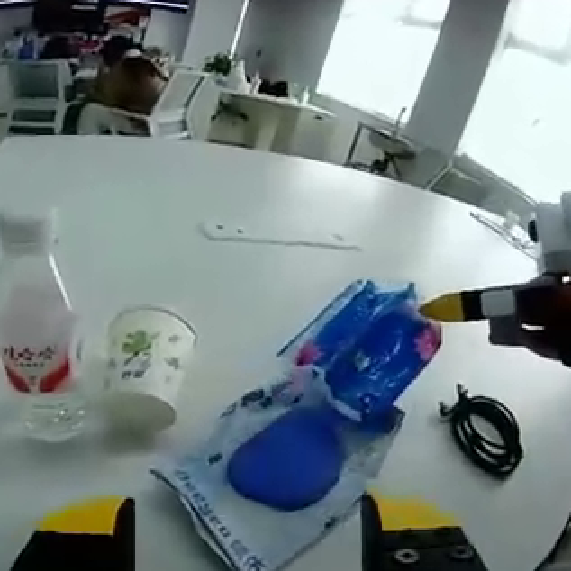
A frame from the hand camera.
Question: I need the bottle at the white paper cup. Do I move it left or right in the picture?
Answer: right

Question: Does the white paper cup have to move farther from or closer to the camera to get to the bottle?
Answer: closer

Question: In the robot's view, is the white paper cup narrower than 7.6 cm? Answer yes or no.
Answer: yes

